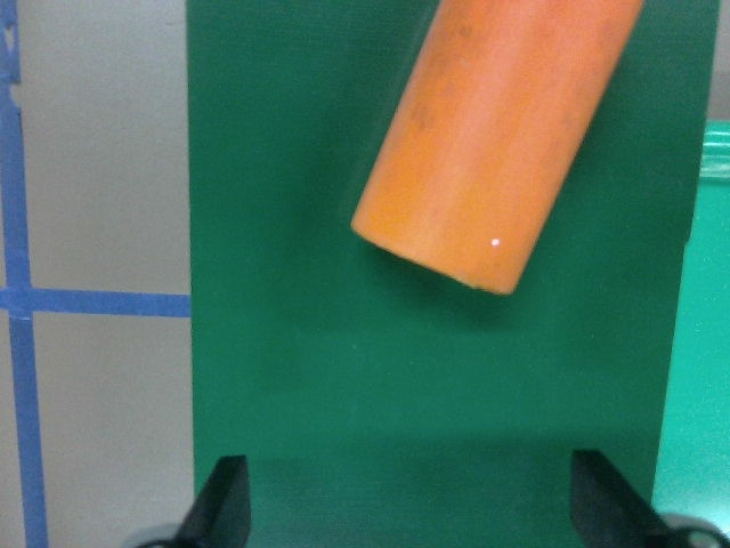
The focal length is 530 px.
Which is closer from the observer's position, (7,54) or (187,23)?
(187,23)

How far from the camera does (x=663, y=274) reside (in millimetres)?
163

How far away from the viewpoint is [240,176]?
0.15m

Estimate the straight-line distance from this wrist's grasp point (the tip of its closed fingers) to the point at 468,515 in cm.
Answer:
3.4

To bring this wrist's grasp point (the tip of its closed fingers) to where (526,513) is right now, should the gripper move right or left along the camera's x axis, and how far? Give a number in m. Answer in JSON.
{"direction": "right", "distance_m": 0.041}

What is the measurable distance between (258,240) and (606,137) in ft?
0.35

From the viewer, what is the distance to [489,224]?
0.420 ft

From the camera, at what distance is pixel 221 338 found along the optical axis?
161 millimetres

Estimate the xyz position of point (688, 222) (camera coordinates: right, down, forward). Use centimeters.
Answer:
(9.7, -1.6, 15.9)

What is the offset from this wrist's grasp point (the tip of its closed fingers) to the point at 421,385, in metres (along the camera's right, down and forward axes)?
(0.005, -0.023, 0.007)

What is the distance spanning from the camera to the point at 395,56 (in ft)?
0.49

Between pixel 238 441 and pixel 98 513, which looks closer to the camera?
pixel 238 441

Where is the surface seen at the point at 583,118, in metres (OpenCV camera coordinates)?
(0.053, -0.038, 0.130)

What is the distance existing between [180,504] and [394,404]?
0.452ft

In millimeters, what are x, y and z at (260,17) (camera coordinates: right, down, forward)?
(-30, -72, 148)

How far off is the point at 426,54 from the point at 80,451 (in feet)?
0.73

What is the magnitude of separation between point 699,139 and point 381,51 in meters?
0.10

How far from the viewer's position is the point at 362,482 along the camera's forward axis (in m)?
0.17

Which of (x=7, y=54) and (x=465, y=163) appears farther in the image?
(x=7, y=54)

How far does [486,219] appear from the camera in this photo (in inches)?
5.03

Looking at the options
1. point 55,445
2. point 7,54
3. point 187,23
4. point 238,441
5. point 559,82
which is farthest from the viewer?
point 55,445

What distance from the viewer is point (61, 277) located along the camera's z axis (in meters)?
0.23

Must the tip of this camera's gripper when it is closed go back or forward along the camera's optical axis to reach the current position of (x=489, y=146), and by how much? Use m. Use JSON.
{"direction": "back", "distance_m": 0.036}

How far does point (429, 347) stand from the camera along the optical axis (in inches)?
6.49

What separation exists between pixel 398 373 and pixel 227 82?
0.10 meters

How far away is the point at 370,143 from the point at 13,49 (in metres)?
0.16

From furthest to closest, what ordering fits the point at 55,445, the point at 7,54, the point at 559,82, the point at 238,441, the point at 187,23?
the point at 55,445 > the point at 7,54 > the point at 238,441 > the point at 187,23 > the point at 559,82
